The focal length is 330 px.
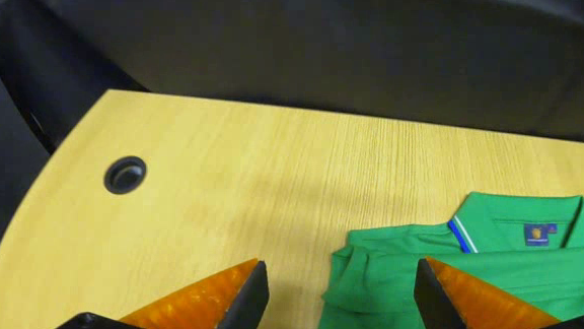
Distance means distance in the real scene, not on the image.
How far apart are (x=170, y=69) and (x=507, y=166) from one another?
423 millimetres

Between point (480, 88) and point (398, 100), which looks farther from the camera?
point (398, 100)

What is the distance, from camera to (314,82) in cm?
34.6

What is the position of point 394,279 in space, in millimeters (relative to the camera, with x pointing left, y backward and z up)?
(-78, -237, -107)

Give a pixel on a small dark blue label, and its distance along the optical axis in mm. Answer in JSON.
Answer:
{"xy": [535, 233], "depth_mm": 240}

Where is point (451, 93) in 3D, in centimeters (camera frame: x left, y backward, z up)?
(-16.9, -30.8, 8.5)

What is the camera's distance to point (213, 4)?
27.9cm

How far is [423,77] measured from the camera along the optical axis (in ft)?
0.988

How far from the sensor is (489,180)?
29.2 centimetres

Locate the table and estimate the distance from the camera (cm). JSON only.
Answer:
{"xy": [273, 173], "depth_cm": 32.5}

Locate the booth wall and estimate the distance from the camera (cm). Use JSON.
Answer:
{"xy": [354, 0], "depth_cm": 24.5}

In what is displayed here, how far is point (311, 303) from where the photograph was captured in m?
0.235

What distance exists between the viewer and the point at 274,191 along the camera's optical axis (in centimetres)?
31.0

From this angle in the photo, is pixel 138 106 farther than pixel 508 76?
Yes

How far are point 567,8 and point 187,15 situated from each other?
374 millimetres

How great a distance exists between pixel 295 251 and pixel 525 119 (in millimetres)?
307

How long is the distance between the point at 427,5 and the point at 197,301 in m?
0.287

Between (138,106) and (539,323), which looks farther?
(138,106)

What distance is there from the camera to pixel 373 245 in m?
0.262

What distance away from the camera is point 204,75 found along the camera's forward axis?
37.3cm
